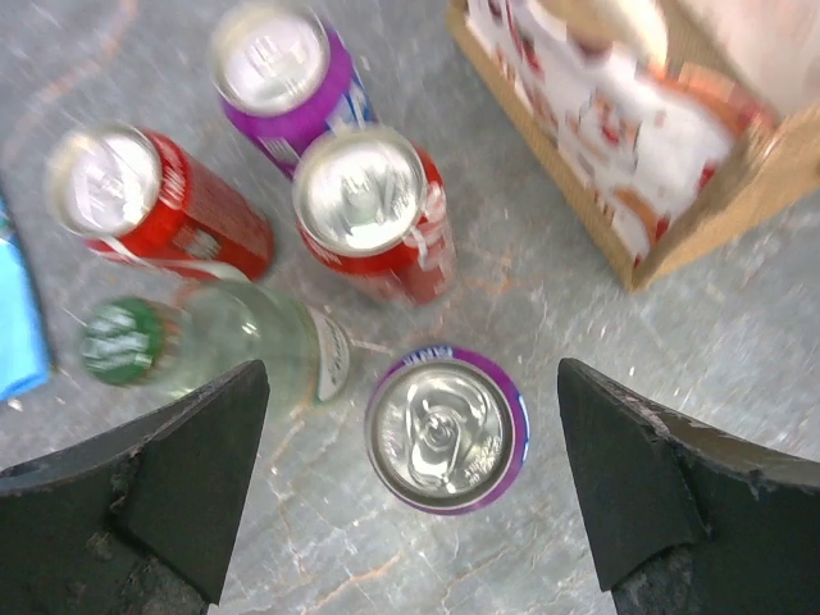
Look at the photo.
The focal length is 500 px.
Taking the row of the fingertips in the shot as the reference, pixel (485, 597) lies below it.
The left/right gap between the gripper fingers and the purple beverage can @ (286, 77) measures 2.1 inches left.
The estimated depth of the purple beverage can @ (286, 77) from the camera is 8.5 inches.
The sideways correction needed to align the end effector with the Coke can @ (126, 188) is 4.9 inches left.
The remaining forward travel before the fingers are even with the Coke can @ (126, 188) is 3.9 inches.
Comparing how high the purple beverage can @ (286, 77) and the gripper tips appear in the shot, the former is higher.
